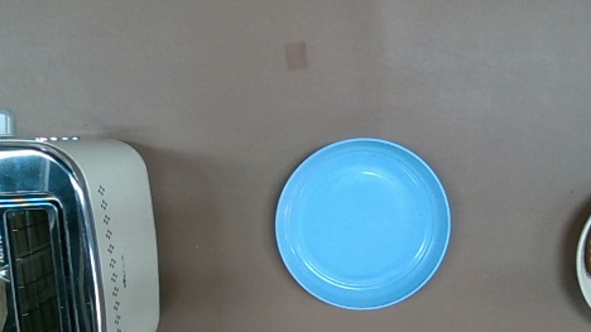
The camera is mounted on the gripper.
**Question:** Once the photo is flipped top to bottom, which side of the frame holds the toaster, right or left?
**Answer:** left

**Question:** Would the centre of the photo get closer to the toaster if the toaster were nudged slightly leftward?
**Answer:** no

